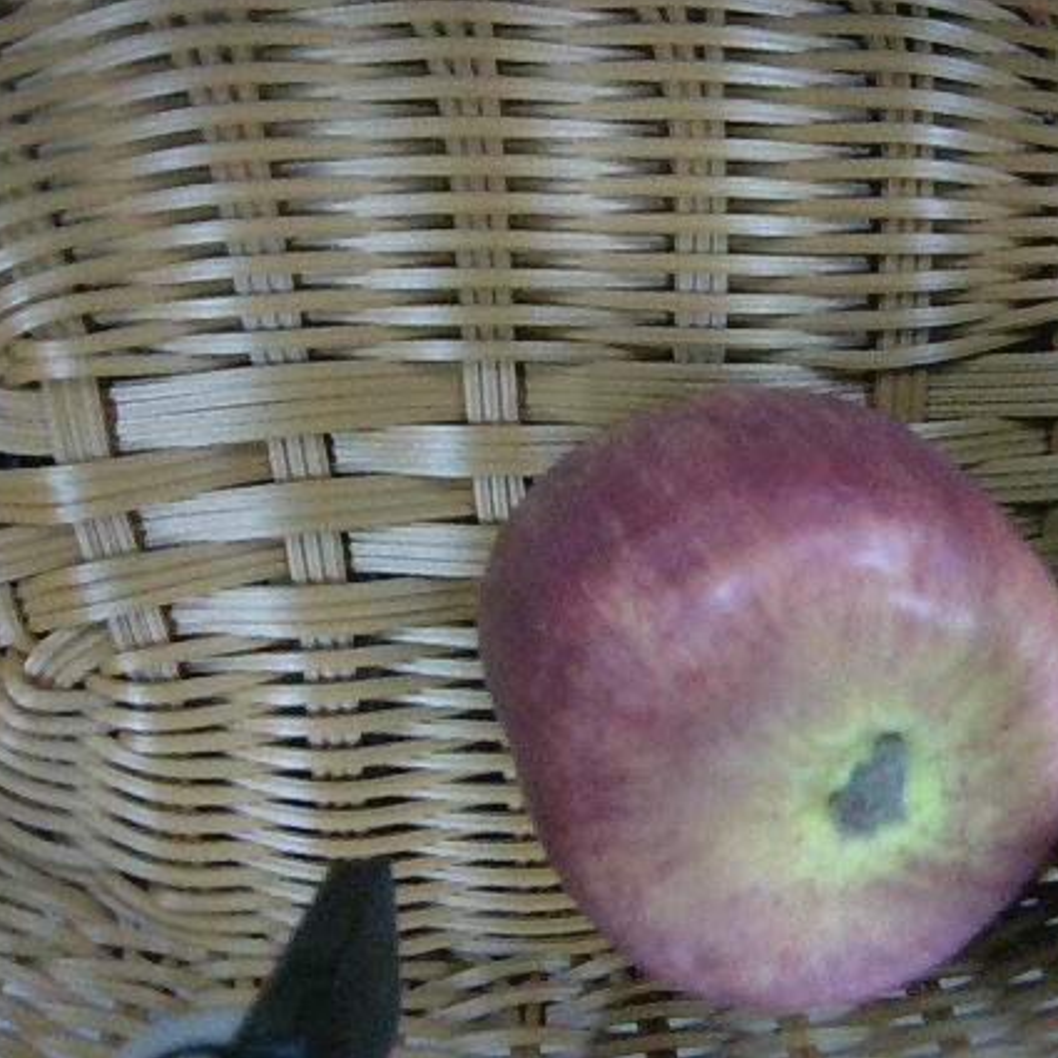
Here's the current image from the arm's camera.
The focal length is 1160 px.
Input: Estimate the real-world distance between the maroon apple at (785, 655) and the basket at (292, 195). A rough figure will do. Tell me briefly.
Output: Around 105mm, point to point.
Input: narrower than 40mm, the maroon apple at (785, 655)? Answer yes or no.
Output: no
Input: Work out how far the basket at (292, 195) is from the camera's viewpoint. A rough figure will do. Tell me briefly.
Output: Depth: 176mm.
